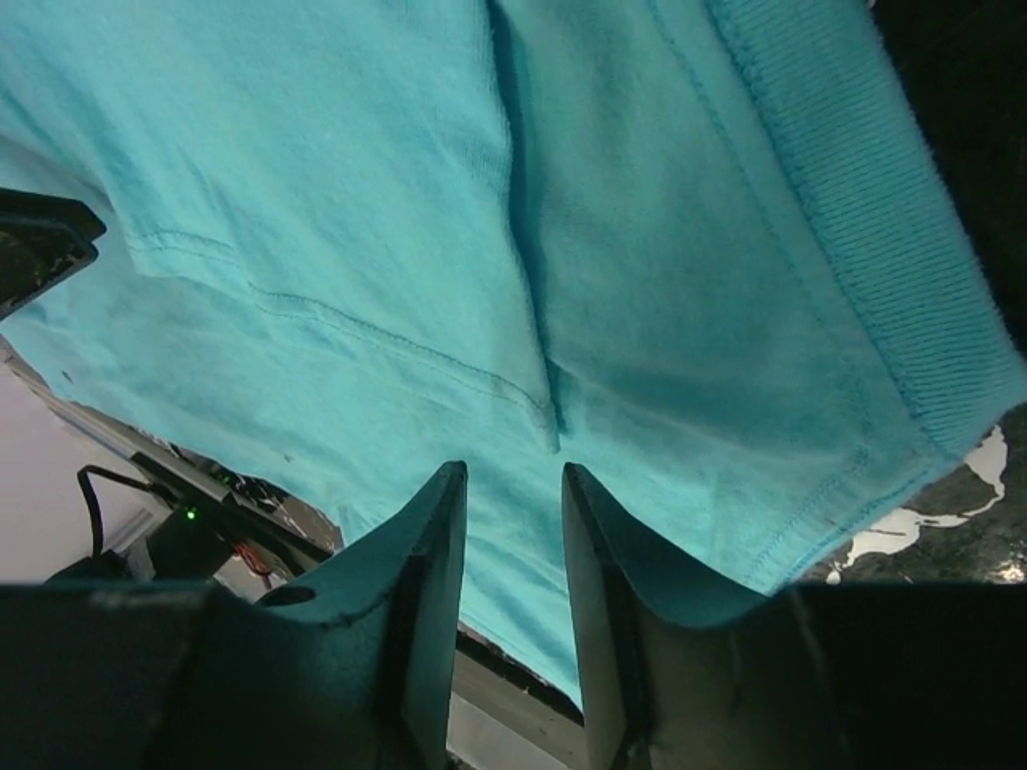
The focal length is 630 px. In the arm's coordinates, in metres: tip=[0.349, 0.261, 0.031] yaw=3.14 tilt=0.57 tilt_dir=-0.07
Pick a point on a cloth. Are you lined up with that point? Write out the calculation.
Cloth: pixel (644, 241)
Going straight down, the gripper lands at: (550, 423)
Offset right in the picture ~ 0.016 m
Offset up in the picture ~ 0.059 m
Picture right, in the arm's axes = (cos(yaw), sin(yaw)) = (cos(3.14), sin(3.14)) = (-1.000, 0.002)
Picture up, in the arm's axes = (-sin(yaw), cos(yaw)) = (-0.002, -1.000)
Move = offset right * picture right + offset up * picture up = 0.016 * (-1.000, 0.002) + 0.059 * (-0.002, -1.000) = (-0.016, -0.059) m
New position = tip + move = (0.349, 0.261) + (-0.016, -0.059) = (0.333, 0.202) m
Distance to move = sqrt((-0.016)**2 + (-0.059)**2) = 0.061 m
Lined up (within 0.02 m)? 0.061 >= 0.02, so no
